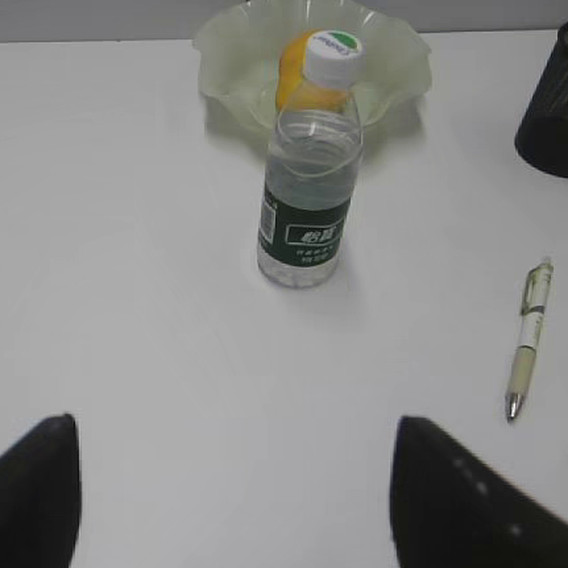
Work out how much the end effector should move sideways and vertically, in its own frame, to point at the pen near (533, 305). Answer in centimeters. 20.3 cm to the right, 8.9 cm down
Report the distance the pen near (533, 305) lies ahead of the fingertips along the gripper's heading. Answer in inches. about 11.8 in
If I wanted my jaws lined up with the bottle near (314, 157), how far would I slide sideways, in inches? 2.0 in to the right
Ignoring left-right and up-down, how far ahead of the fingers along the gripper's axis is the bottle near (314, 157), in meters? about 0.276 m
